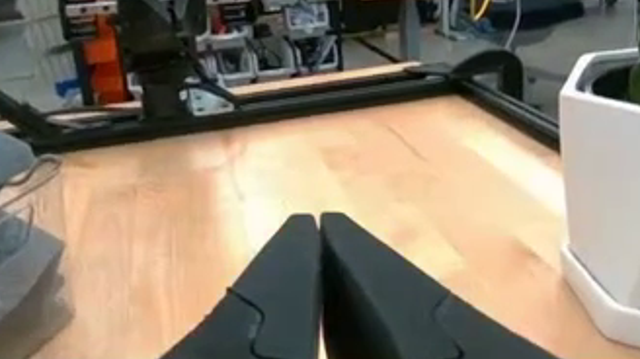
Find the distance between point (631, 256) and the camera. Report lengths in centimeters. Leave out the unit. 34.3
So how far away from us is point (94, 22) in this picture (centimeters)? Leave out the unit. 56.5
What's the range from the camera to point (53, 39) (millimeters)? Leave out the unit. 2761
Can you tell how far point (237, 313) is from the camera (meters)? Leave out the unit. 0.069
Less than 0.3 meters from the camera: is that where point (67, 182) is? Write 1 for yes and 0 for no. 0
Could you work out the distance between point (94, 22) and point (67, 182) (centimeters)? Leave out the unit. 17.6
